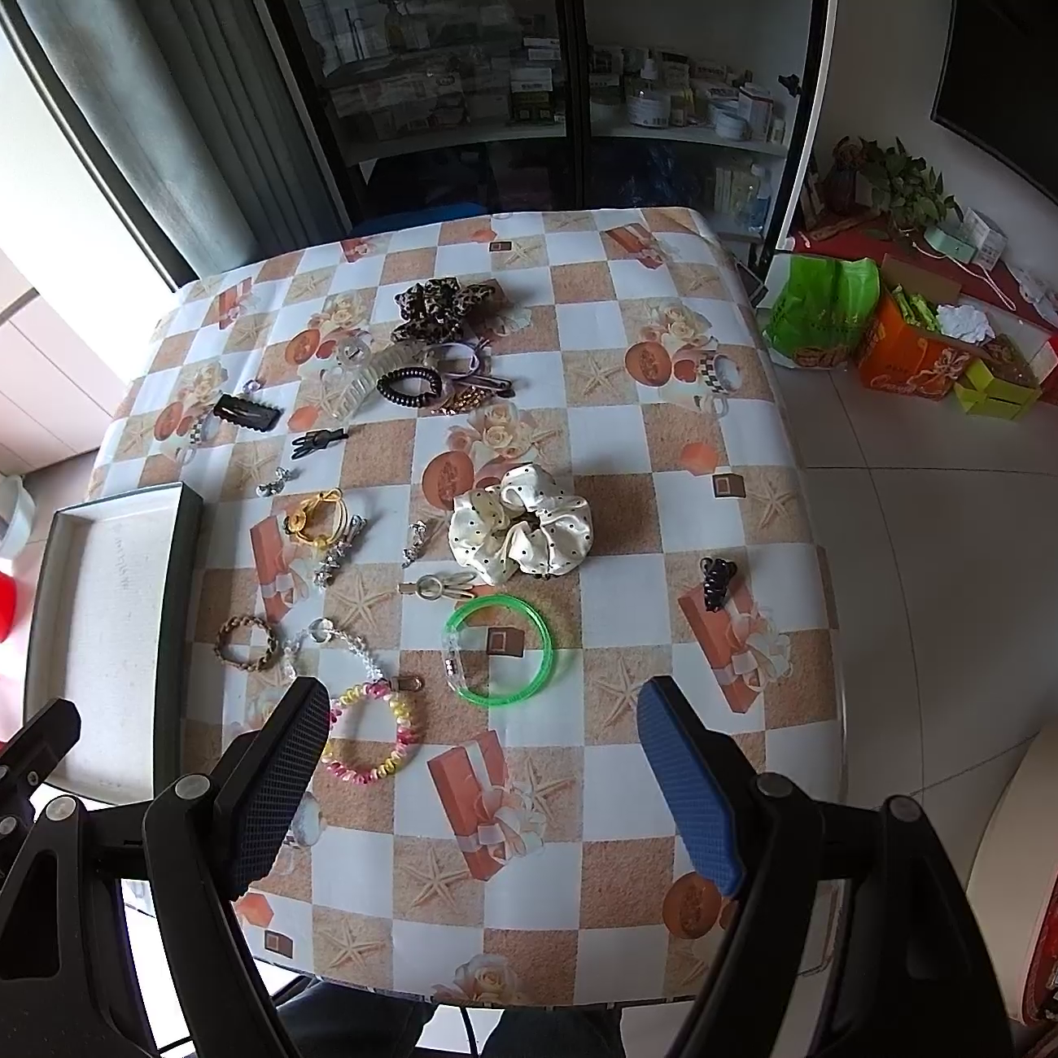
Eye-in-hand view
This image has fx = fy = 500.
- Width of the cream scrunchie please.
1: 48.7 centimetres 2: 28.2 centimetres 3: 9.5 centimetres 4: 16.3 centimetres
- 3
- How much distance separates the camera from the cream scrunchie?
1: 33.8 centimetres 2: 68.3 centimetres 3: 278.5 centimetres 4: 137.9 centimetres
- 1
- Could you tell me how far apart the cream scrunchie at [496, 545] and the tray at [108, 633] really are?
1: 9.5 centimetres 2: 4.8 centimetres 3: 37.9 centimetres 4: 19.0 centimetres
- 3
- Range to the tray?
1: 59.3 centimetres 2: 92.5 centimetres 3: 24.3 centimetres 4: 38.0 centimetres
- 4
